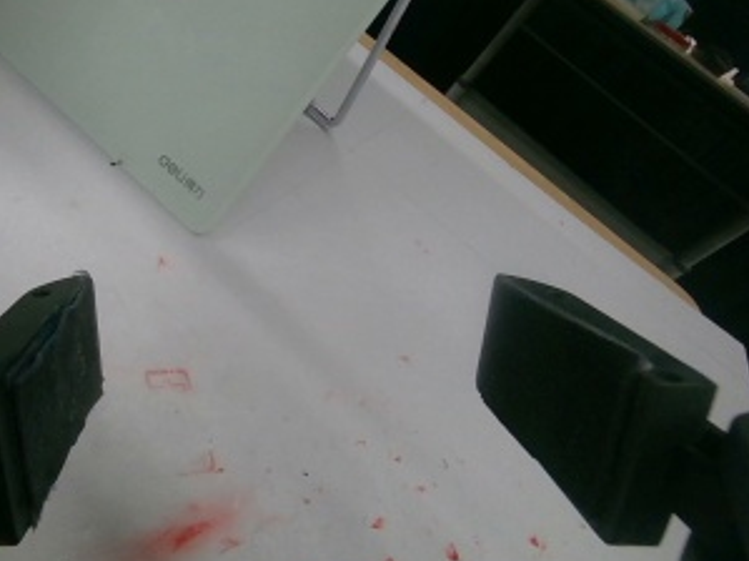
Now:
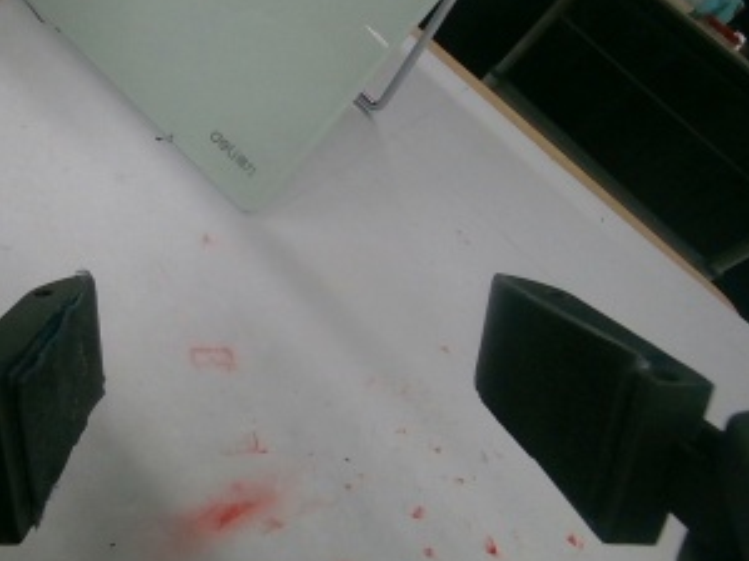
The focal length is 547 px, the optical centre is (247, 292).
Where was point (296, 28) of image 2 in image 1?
[240, 53]
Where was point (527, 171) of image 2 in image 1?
[486, 179]
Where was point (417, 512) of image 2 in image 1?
[377, 522]
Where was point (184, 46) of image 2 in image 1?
[133, 73]
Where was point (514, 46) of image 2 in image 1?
[479, 56]
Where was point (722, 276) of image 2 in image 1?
[689, 272]
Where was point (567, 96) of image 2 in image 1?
[532, 102]
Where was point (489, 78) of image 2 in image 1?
[456, 88]
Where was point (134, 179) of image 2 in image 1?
[87, 205]
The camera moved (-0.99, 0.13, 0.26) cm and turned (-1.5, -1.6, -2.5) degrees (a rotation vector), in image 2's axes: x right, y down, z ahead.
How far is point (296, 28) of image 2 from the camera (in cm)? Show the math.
In image 1: (240, 53)
Lens distortion: small
With the camera's turn undone = (240, 53) rotated by (1.5, 1.6, 2.5) degrees = (266, 36)
Shift in x = 266 - 296 = -30 px
Pixels from centre = 266 - 247 = 19 px
Depth = (focal length * move right - pixels from centre * move ahead) / shift = (547 * (-0.99) - 19 * 0.26) / (-30) = (-541.53 - 4.94) / (-30) = -546.47 / (-30) = 18.2 cm
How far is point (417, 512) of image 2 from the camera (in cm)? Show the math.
In image 1: (377, 522)
Lens distortion: small
With the camera's turn undone = (377, 522) rotated by (1.5, 1.6, 2.5) degrees = (382, 513)
Shift in x = 382 - 417 = -35 px
Pixels from centre = 382 - 247 = 135 px
Depth = (focal length * move right - pixels from centre * move ahead) / shift = (547 * (-0.99) - 135 * 0.26) / (-35) = (-541.53 - 35.1) / (-35) = -576.63 / (-35) = 16.5 cm
